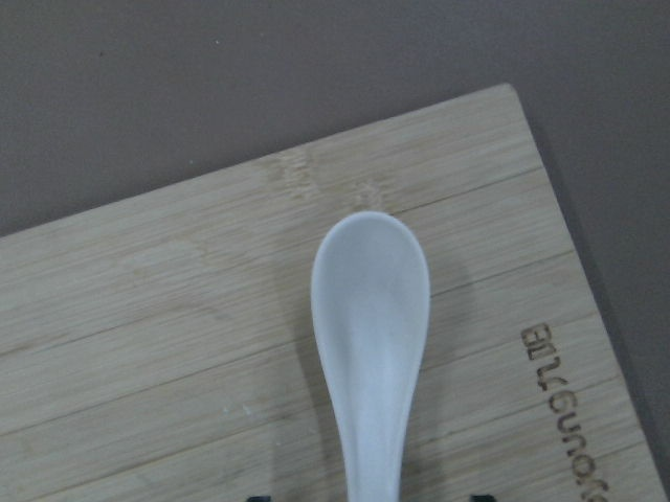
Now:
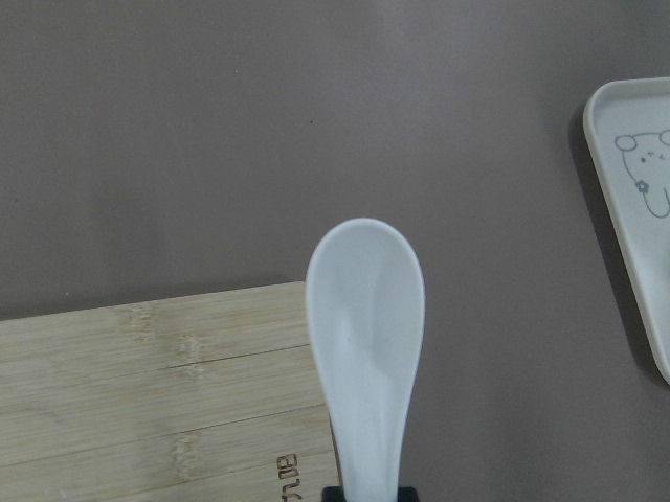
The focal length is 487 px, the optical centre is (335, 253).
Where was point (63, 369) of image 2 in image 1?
[210, 250]
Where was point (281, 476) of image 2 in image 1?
[531, 356]
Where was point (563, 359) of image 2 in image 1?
out of view
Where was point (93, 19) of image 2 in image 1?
out of view
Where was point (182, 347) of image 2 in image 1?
[358, 199]
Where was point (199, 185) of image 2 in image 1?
out of view
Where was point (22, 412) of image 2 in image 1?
[172, 312]
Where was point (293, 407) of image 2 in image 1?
[529, 260]
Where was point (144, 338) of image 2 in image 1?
[306, 194]
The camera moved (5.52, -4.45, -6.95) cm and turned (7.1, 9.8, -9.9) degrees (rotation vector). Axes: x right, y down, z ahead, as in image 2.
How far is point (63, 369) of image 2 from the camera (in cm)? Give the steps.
Match in image 1: (210, 250)
Lens distortion: small
Corrected for the turn = (210, 250) rotated by (-7.1, -9.8, 9.9) degrees = (113, 282)
Shift in y = 282 - 369 = -87 px
Pixels from centre = 282 - 253 = 29 px
Depth = (focal length * move down - pixels from centre * move ahead) / shift = (487 * (-4.45) - 29 * (-6.95)) / (-87) = (-2167.15 - (-201.55)) / (-87) = -1965.6 / (-87) = 22.6 cm
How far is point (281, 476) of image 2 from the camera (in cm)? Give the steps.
Match in image 1: (531, 356)
Lens distortion: small
Corrected for the turn = (531, 356) rotated by (-7.1, -9.8, 9.9) degrees = (420, 439)
Shift in x = 420 - 281 = 139 px
Pixels from centre = 420 - 335 = 85 px
Depth = (focal length * move right - pixels from centre * move ahead) / shift = (487 * 5.52 - 85 * (-6.95)) / 139 = (2688.24 - (-590.75)) / 139 = 3278.99 / 139 = 23.6 cm
